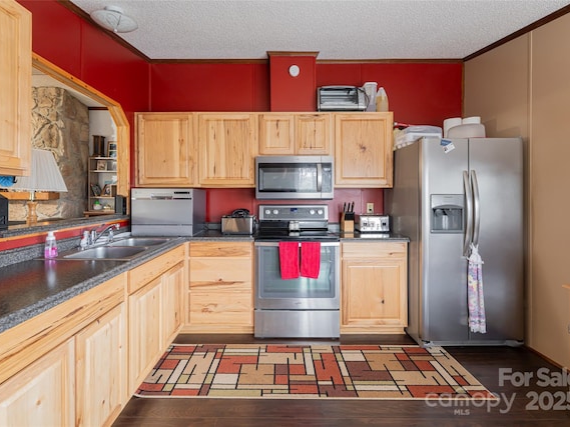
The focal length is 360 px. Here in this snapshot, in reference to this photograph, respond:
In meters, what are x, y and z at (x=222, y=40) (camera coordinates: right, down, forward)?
(-0.58, -1.62, 3.34)

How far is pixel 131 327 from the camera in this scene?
6.73 feet

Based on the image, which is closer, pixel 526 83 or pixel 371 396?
pixel 371 396

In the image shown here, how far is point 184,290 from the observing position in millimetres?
3190

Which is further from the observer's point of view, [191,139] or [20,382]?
[191,139]

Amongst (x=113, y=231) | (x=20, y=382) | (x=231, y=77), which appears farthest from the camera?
(x=231, y=77)

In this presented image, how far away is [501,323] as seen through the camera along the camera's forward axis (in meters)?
3.00

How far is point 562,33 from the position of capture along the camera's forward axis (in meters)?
2.68

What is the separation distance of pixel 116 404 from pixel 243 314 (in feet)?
4.80

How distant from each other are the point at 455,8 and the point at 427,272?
2.07 m

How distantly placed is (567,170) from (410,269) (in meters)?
1.38

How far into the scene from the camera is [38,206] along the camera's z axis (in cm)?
310

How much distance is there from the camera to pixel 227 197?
3.88 metres

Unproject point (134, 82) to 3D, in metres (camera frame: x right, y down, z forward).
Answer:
(-1.49, -1.30, 3.53)

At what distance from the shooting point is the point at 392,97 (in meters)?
3.92

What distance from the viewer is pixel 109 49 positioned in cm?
306

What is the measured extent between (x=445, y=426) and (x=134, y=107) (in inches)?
143

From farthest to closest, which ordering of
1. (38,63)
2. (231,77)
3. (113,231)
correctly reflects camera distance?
(231,77) > (113,231) > (38,63)

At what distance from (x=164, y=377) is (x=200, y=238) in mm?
1184

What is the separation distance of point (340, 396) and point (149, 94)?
345 centimetres

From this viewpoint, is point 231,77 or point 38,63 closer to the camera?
point 38,63

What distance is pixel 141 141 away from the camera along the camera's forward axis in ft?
11.3

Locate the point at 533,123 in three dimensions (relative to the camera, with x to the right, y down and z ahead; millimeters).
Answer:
(2011, -730, 2919)
